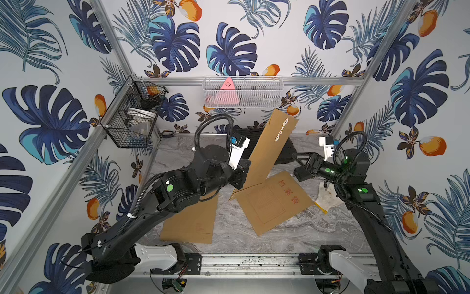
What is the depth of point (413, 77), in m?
0.697
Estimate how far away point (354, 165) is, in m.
0.529
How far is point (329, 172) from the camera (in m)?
0.607
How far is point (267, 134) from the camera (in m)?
0.549
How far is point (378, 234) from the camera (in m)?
0.448
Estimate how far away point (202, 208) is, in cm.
93.2
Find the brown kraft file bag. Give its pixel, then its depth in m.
(196, 225), 0.861 m
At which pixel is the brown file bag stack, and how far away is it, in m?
(265, 204), 0.936 m
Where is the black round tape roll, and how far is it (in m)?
(166, 134), 1.220 m
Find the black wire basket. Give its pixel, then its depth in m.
(142, 101), 0.992 m
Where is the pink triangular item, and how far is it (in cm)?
(228, 89), 91.5 cm
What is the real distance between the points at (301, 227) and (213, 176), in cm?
65.2
